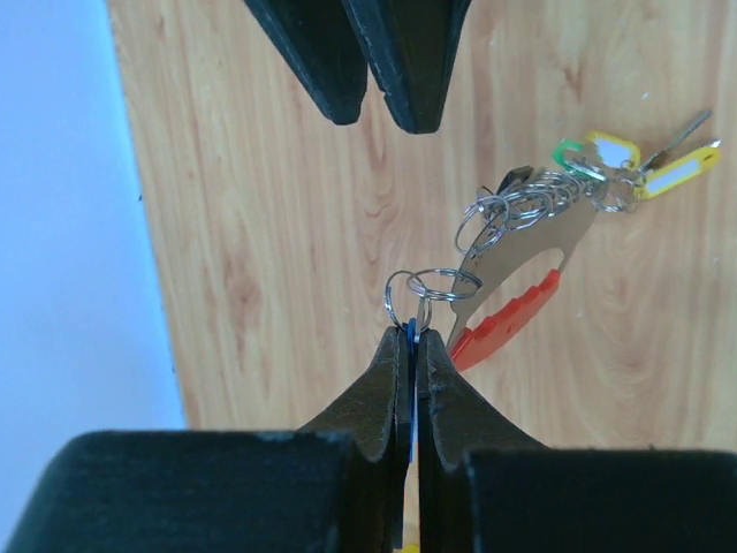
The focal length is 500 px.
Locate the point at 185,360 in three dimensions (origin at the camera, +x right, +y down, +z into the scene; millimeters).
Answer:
(-225, 104, 643)

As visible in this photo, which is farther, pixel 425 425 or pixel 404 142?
pixel 404 142

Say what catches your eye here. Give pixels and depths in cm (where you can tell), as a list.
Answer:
- blue-headed key (412, 334): 13.8 cm
- wooden tabletop (267, 230): 50.1 cm
- keyring (547, 198)
- yellow-tagged key (676, 171): 27.3 cm
- red clip (507, 313)
- green-headed key (560, 153): 31.3 cm

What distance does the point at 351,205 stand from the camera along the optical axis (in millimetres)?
432

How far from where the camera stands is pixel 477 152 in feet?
1.16

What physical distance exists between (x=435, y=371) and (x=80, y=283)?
59.2cm

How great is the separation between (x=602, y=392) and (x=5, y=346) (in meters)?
0.57

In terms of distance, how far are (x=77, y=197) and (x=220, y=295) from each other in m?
0.19

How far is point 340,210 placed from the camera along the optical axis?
0.44 metres

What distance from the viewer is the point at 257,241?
1.685 feet

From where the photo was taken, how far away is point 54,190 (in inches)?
22.30

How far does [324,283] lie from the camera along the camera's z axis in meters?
0.47

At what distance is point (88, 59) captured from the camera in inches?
22.85

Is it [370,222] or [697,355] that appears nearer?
[697,355]

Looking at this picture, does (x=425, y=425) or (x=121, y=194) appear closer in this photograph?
(x=425, y=425)

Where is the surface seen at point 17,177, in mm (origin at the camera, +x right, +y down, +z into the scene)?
(-354, -100, 540)

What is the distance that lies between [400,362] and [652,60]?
0.882 ft

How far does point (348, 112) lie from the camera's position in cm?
13.9
